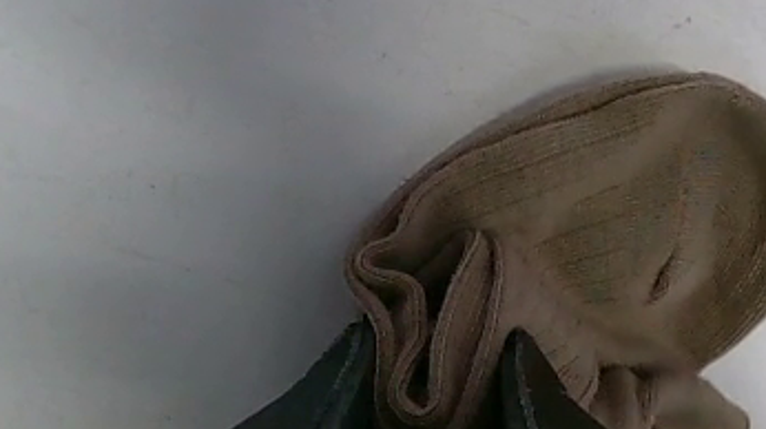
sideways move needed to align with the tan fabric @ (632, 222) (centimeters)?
right by 3.5 cm
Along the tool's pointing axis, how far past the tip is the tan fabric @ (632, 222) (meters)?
0.031 m
